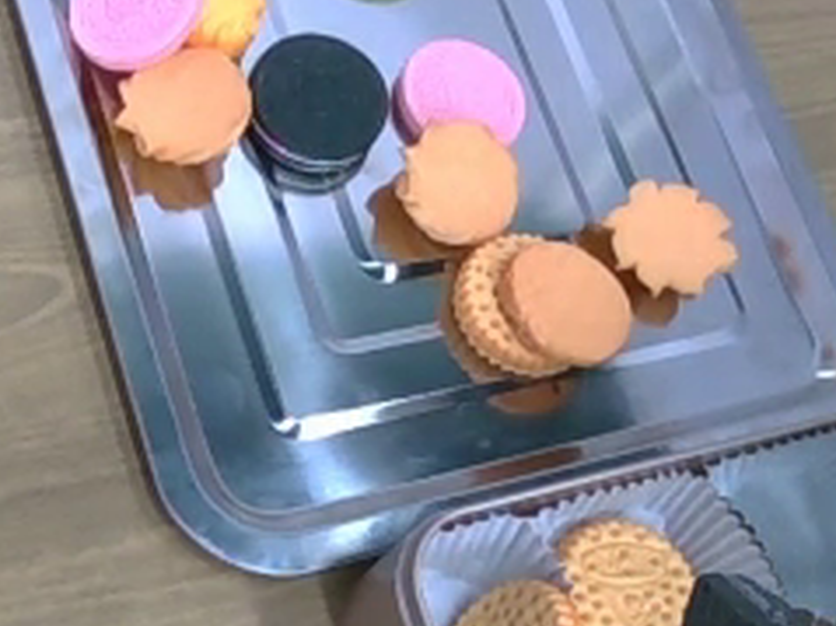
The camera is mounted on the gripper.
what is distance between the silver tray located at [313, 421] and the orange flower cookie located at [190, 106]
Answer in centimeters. ~10.4 centimeters
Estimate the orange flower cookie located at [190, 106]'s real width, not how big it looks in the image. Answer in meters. ~0.040 meters
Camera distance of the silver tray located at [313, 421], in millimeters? ~412 millimeters
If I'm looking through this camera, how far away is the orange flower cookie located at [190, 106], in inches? ~16.5 inches
